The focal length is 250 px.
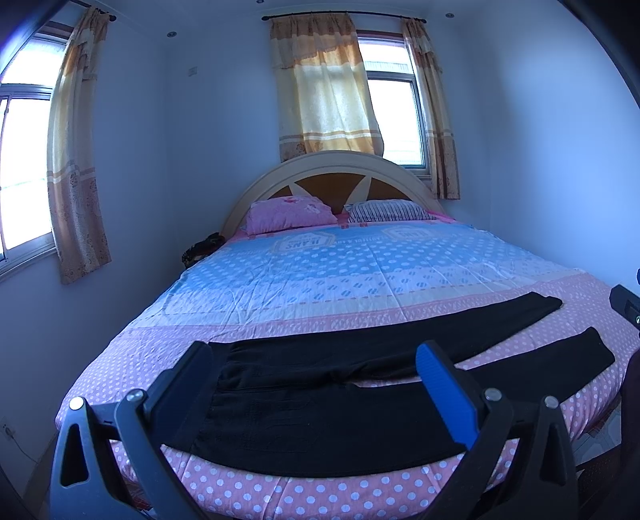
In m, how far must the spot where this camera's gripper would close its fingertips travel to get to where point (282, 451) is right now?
0.21

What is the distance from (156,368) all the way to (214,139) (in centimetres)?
212.9

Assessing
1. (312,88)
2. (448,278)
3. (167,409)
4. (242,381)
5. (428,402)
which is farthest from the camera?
(312,88)

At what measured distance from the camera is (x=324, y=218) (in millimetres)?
1574

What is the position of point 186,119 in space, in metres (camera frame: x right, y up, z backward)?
(-1.214, 1.473, -1.776)

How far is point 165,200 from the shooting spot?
1.89 metres

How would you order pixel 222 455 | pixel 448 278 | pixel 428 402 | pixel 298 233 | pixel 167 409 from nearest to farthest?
1. pixel 167 409
2. pixel 222 455
3. pixel 428 402
4. pixel 448 278
5. pixel 298 233

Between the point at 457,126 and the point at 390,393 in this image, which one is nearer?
the point at 390,393

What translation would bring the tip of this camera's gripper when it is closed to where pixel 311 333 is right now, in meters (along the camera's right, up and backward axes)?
(-0.004, -0.087, -0.351)

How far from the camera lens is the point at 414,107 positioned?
5.920 ft

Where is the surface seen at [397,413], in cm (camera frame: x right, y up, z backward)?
(11.1, -18.7, -27.3)

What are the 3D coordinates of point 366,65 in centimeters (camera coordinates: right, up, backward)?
(49.9, 194.5, -164.3)

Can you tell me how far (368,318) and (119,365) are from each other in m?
0.56

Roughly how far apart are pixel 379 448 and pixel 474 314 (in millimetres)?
374

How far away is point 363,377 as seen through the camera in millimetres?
351

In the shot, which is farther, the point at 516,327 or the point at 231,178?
the point at 231,178

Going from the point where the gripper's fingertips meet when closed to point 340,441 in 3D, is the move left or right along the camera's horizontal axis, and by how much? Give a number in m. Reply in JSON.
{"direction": "right", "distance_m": 0.033}

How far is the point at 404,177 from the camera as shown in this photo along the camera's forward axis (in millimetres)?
1884

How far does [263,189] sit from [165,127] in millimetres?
1274

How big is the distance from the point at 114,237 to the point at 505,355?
1950 millimetres

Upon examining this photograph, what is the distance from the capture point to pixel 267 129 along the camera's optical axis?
1.86m

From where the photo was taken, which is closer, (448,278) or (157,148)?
(448,278)

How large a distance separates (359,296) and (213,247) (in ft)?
4.92

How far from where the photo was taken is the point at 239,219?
2.08m

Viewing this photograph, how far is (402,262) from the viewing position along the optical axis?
0.81 meters

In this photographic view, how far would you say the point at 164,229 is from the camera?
6.172 ft

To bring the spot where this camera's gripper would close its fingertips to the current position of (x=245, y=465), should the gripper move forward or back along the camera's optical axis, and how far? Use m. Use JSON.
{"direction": "forward", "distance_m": 0.085}
